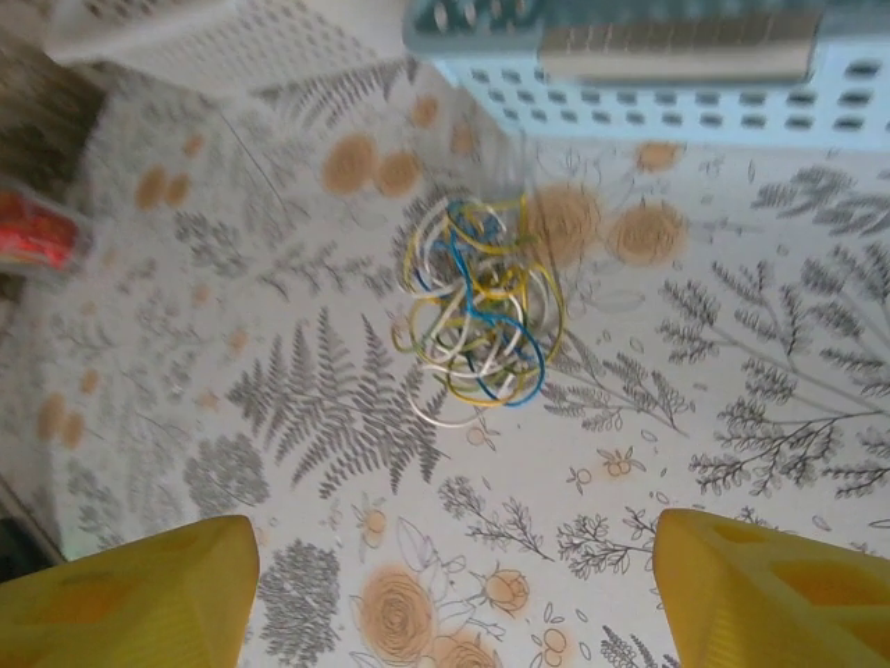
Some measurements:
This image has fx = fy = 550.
What two moves in the plane at right angles to the fingers would put the TCP in line with the white basket at (212,48)? Tell me briefly.
Answer: 0.138 m left and 0.090 m up should do it.
Which direction and how far sideways to align the fingertips with the blue basket at (839,105)? Tell me briefly.
Answer: My estimate is 0.127 m right.
How much more forward travel do the fingers need to be level with the white basket at (212,48)? Tell me briefly.
Answer: Approximately 0.289 m.
